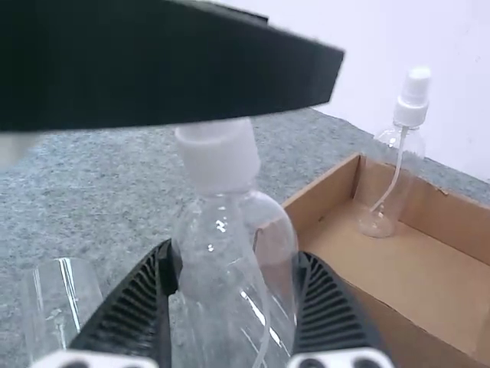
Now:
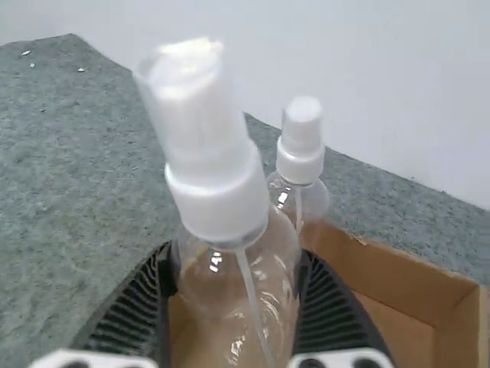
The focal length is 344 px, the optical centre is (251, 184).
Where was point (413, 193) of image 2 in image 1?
[488, 191]
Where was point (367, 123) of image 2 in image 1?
[452, 129]
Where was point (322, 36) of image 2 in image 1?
[422, 53]
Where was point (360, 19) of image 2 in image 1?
[457, 41]
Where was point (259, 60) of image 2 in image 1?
[363, 71]
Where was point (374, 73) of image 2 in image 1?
[464, 86]
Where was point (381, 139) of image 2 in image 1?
[464, 145]
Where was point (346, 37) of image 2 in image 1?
[443, 54]
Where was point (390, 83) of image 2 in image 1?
[478, 95]
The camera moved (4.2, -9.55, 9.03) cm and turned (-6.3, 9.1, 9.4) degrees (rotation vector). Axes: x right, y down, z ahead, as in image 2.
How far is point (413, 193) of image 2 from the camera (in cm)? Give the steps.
Match in image 1: (488, 191)
Lens distortion: small
With the camera's turn undone = (488, 191) rotated by (6.3, -9.1, -9.4) degrees = (412, 123)
Shift in y = 123 - 193 = -70 px
Pixels from centre = 123 - 184 = -61 px
Depth = (focal length * move down - pixels from centre * move ahead) / shift = (344 * (-9.55) - (-61) * 9.03) / (-70) = (-3285.2 - (-550.83)) / (-70) = -2734.37 / (-70) = 39.1 cm
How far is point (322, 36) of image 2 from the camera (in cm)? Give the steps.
Match in image 1: (422, 53)
Lens distortion: small
With the camera's turn undone = (422, 53) rotated by (6.3, -9.1, -9.4) degrees = (340, -5)
Shift in y = -5 - 36 = -41 px
Pixels from centre = -5 - 184 = -189 px
Depth = (focal length * move down - pixels from centre * move ahead) / shift = (344 * (-9.55) - (-189) * 9.03) / (-41) = (-3285.2 - (-1706.67)) / (-41) = -1578.53 / (-41) = 38.5 cm
